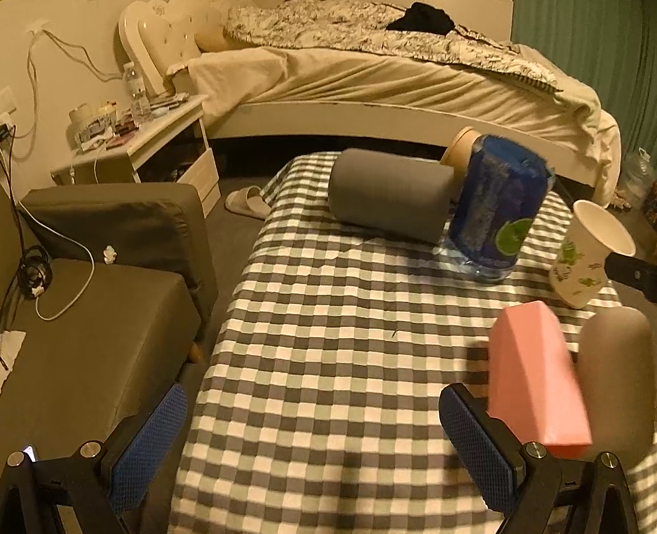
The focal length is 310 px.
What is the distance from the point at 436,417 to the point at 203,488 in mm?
146

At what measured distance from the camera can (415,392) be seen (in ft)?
0.58

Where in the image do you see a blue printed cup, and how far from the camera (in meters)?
(497,204), 0.190 meters

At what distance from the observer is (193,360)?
68.5 centimetres

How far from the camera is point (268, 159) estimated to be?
56.26 inches

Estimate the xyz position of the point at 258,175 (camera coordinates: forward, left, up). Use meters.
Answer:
(1.337, 0.313, 0.421)

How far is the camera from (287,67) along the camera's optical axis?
37.23 inches

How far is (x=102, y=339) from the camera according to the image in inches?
16.61

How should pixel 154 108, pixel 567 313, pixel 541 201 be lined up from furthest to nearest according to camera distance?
1. pixel 154 108
2. pixel 567 313
3. pixel 541 201

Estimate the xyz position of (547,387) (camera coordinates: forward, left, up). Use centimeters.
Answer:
(11.8, -11.2, -5.7)

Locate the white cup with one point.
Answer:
(588, 259)

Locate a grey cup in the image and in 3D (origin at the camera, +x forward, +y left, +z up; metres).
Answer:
(388, 199), at (0.240, -0.048, 0.054)

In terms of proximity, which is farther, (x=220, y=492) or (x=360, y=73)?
(x=360, y=73)

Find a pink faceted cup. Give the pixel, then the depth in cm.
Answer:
(535,379), 12.4 cm

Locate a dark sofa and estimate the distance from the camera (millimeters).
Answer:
(73, 344), 407 millimeters

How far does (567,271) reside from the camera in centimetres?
21.0

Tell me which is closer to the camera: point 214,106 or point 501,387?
point 501,387

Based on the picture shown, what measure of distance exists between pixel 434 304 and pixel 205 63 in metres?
1.22

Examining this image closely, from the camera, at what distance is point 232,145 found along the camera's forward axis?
138.0 centimetres

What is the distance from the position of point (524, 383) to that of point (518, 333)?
3.5cm

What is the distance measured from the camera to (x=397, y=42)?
90.1 cm

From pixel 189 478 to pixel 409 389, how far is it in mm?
146
